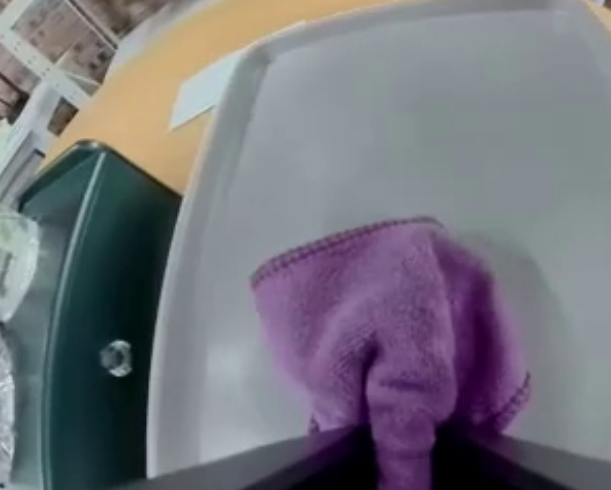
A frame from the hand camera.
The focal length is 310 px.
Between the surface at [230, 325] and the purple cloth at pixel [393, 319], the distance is 0.096 m.
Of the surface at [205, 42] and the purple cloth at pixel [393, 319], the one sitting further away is the surface at [205, 42].
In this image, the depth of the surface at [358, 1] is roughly 0.273 m.
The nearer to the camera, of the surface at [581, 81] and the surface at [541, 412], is the surface at [541, 412].
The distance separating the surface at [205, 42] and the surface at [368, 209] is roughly 0.374 m.
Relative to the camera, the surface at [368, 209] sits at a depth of 0.147 m.
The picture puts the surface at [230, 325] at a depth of 0.157 m.
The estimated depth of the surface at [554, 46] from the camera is 0.137 m.
